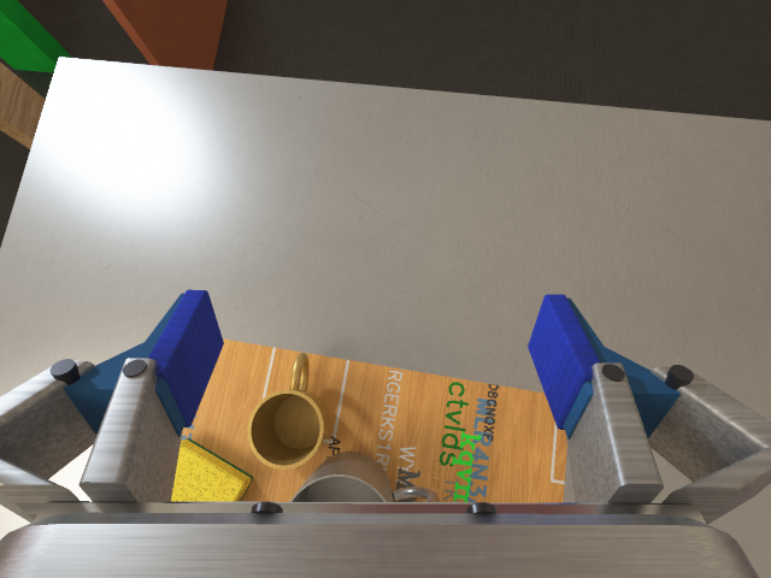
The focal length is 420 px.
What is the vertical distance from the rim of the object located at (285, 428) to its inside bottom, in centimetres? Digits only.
7
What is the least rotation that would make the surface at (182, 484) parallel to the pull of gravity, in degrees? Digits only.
90
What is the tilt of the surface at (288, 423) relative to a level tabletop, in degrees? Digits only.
0
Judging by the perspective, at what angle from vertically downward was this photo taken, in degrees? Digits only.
12
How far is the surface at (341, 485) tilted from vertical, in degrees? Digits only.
90
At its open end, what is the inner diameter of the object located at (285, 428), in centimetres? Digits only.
6
